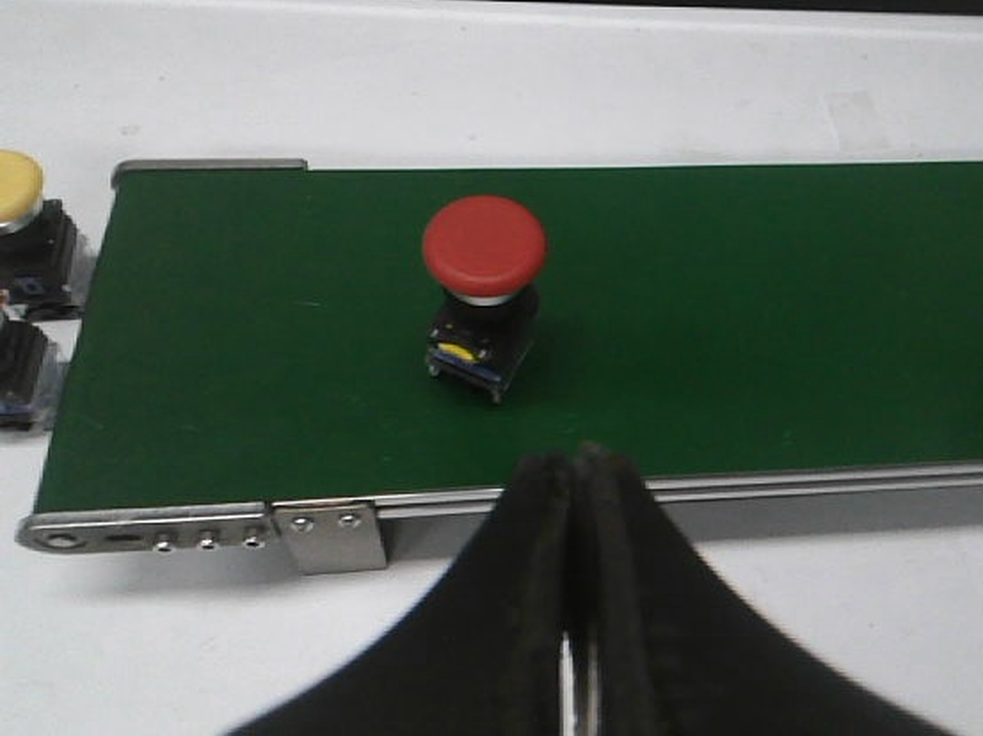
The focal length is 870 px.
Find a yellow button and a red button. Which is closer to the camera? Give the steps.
Yellow button: at (22, 175), depth ≈ 35.4 cm
Red button: at (484, 244), depth ≈ 27.5 cm
Depths: 27.5 < 35.4
Closer to the camera: red button
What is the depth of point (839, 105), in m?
0.53
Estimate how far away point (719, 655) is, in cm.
7.1
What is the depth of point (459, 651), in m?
0.07
